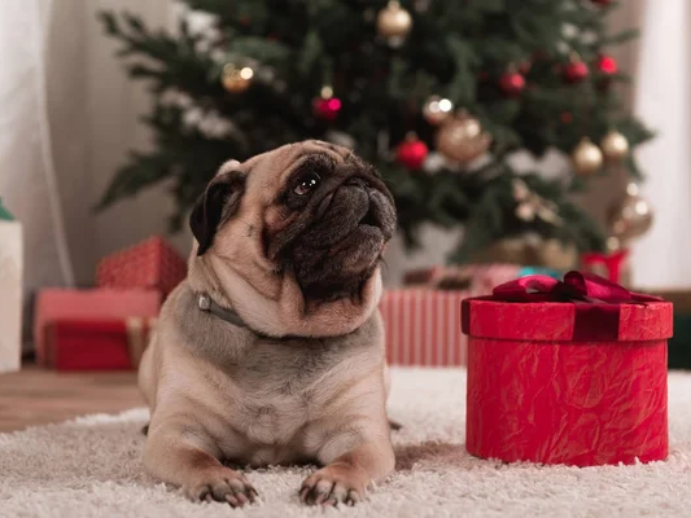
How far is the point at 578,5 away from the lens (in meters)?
3.84

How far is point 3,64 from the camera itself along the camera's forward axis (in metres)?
3.63

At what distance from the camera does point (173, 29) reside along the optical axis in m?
4.69

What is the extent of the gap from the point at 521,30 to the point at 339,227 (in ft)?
7.56

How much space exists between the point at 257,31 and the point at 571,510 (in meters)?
2.64

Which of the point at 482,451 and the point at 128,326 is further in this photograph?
the point at 128,326

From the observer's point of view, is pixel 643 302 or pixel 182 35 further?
pixel 182 35

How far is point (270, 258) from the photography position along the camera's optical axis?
1505mm

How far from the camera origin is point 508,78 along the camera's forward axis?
3571 mm

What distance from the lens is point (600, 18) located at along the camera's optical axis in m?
3.99

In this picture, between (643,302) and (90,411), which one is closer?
(643,302)

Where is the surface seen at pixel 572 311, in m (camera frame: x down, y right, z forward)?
(0.08, 0.36, 1.51)

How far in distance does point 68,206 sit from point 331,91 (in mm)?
1571

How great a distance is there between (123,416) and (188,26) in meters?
2.22

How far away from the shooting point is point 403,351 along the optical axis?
336 centimetres

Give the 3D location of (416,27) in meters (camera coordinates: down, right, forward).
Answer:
(-0.88, 0.27, 3.56)

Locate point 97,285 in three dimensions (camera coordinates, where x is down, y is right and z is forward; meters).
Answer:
(0.11, -1.01, 3.82)

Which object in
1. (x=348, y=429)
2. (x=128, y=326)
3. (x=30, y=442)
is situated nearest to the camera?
(x=348, y=429)

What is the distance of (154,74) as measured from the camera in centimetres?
376

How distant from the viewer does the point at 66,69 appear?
4288 millimetres

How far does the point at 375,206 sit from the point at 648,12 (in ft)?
12.1

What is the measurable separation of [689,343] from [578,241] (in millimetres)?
613

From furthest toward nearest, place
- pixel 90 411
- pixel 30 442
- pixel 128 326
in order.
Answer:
1. pixel 128 326
2. pixel 90 411
3. pixel 30 442
